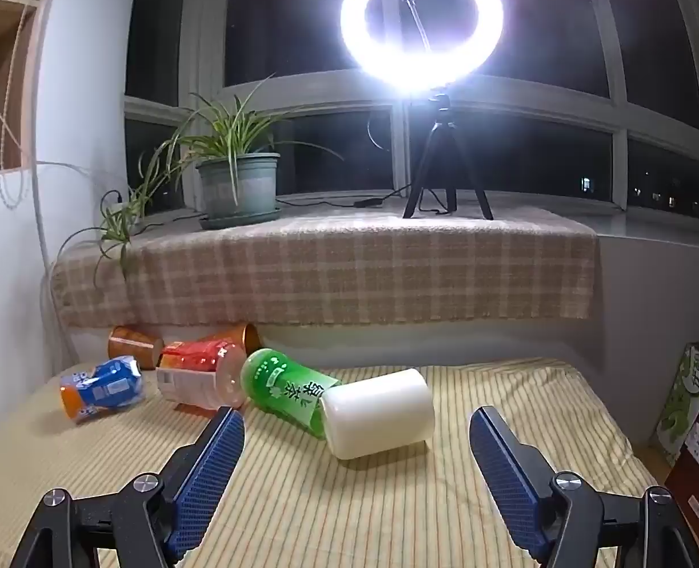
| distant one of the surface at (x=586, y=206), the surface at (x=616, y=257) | The surface at (x=586, y=206). |
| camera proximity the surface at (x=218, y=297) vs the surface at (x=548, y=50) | The surface at (x=218, y=297). |
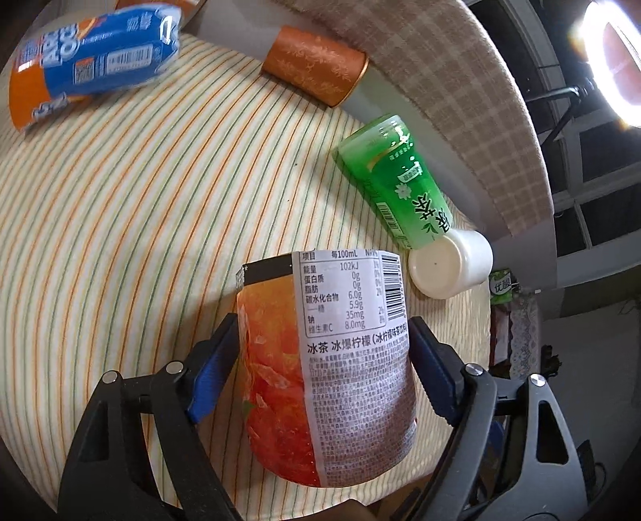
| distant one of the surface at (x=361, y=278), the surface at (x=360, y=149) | The surface at (x=360, y=149). |
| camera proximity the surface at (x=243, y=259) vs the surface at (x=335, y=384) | The surface at (x=335, y=384). |
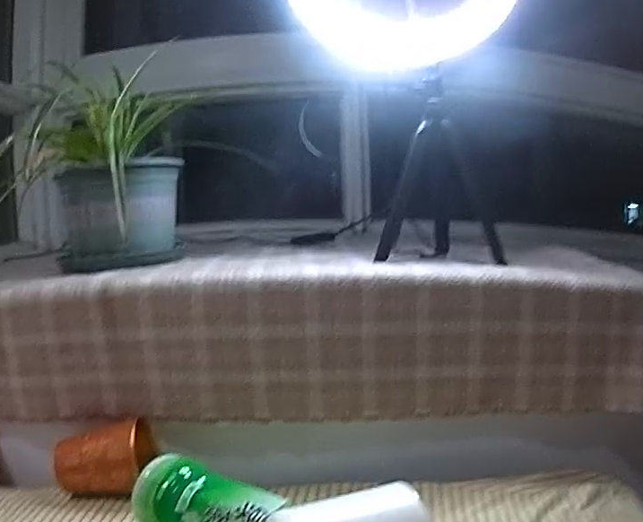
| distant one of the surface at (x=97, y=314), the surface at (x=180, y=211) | The surface at (x=180, y=211). |
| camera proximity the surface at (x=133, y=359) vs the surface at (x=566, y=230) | The surface at (x=133, y=359). |
